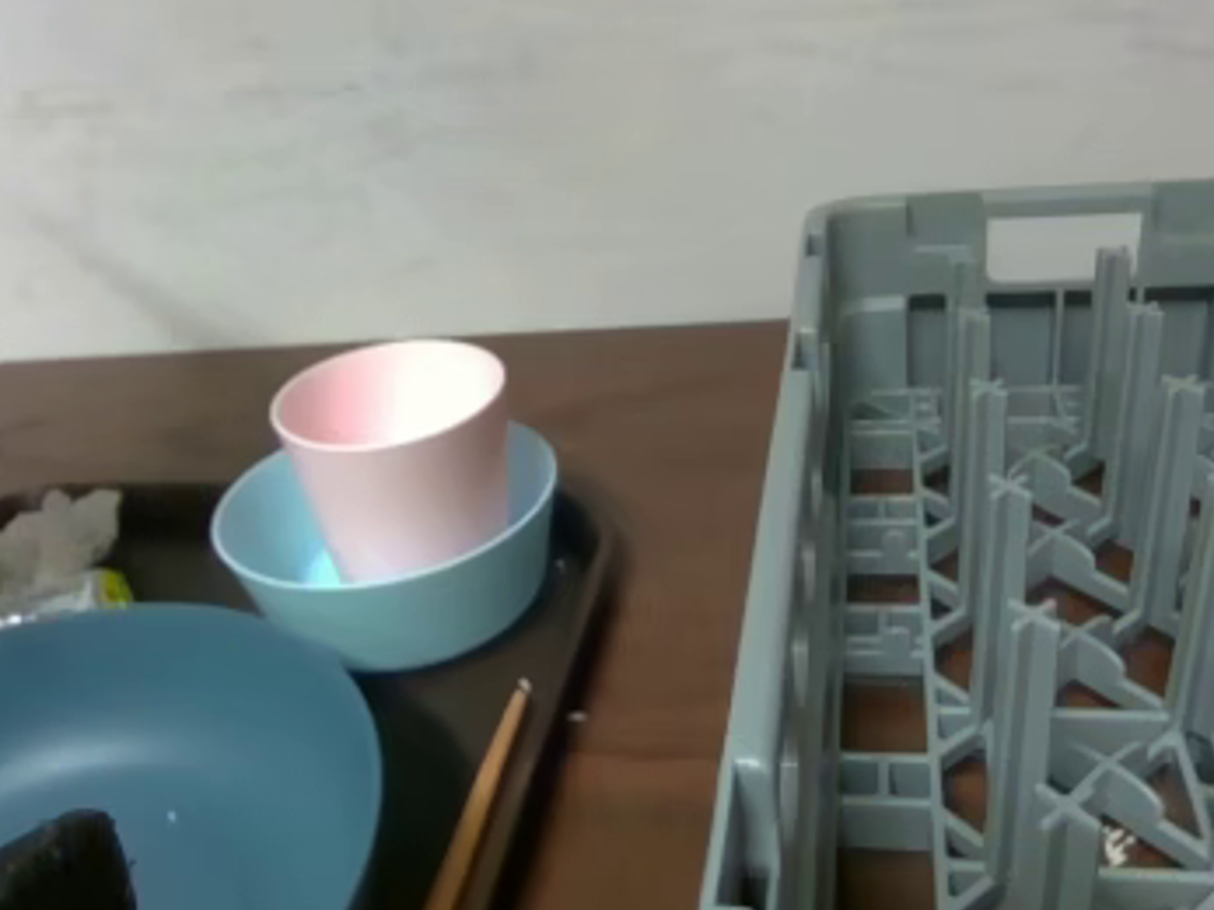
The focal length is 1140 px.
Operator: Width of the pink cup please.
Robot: Around 65 millimeters.
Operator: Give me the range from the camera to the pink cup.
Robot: Around 340 millimeters.
